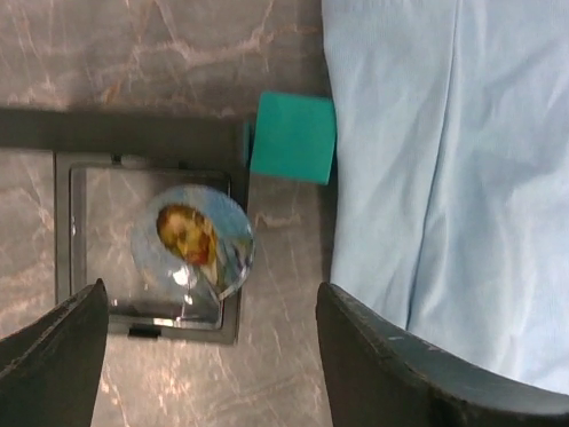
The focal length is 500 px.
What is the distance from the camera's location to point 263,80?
0.576 ft

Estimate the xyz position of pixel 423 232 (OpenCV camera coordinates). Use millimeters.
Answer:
(46, 7, 175)

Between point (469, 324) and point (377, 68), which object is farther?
point (469, 324)

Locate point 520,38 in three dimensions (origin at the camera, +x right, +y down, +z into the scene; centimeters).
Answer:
(7.6, -5.7, 17.6)

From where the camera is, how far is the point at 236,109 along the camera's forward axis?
176mm

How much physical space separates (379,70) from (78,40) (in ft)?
0.341

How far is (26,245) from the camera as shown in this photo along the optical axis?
180 mm

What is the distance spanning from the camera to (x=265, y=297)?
188mm

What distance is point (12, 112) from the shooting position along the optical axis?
10.3 cm

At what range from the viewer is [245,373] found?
0.193m

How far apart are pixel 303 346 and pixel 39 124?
129 mm

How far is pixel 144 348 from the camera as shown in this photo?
0.189 metres

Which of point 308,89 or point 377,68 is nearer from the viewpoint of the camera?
point 377,68

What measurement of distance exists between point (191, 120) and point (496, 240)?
125 millimetres

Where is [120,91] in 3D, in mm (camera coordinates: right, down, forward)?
(-59, -44, 173)

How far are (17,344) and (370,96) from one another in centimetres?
11.8

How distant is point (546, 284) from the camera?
0.188 meters

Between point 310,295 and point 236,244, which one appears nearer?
point 236,244

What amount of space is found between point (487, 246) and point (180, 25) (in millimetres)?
132

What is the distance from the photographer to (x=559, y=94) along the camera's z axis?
0.179 meters
